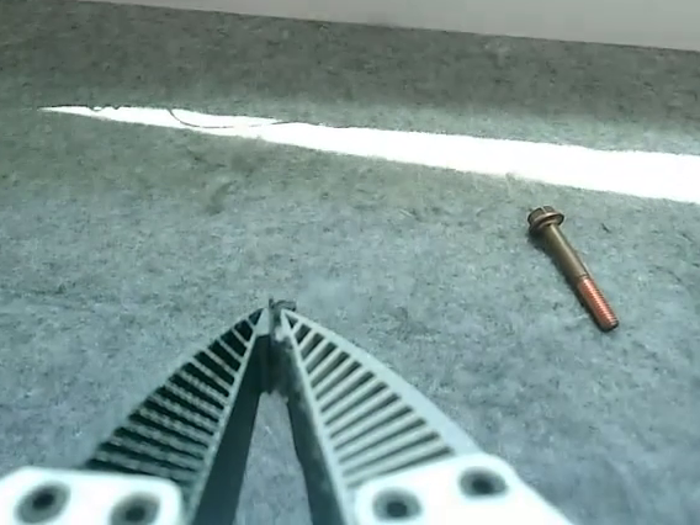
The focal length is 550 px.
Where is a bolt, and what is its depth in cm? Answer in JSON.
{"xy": [574, 268], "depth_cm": 29.7}
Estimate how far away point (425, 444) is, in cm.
8.5
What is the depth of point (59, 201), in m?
0.323
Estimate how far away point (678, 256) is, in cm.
31.7
